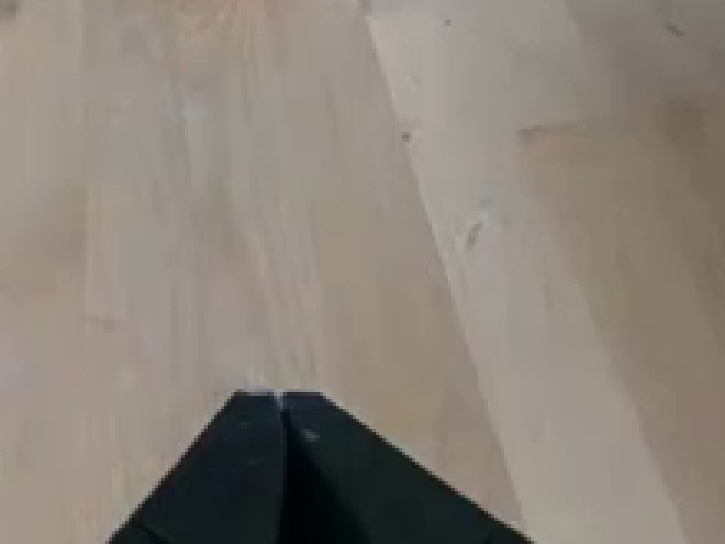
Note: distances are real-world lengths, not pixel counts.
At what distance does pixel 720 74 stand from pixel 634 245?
0.372ft

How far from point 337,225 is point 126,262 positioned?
0.288 feet

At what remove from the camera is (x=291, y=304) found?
41.4cm

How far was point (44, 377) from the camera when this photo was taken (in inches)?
15.46

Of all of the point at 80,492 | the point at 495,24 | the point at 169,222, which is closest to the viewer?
the point at 80,492

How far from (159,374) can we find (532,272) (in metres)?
0.147

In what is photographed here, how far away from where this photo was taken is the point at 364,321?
16.05 inches

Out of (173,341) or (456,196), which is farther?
(456,196)

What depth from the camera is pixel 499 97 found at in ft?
1.614

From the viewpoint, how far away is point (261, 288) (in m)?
0.420

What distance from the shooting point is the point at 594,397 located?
384 mm

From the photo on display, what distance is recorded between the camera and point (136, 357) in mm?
398

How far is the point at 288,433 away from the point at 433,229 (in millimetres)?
348

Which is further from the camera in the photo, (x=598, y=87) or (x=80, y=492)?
(x=598, y=87)

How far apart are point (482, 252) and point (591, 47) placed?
0.138m

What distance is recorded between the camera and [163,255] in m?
0.433

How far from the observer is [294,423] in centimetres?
9.7

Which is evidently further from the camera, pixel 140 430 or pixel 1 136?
pixel 1 136

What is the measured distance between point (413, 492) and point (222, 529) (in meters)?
0.016

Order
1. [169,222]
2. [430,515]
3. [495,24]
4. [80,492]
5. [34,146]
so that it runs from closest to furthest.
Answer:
[430,515]
[80,492]
[169,222]
[34,146]
[495,24]

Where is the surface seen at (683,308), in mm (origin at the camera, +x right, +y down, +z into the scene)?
(112, 13, 410)

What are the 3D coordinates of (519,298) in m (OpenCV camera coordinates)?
(0.056, 0.010, 0.414)

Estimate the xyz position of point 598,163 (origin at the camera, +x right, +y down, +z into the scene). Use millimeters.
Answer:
(93, -45, 461)
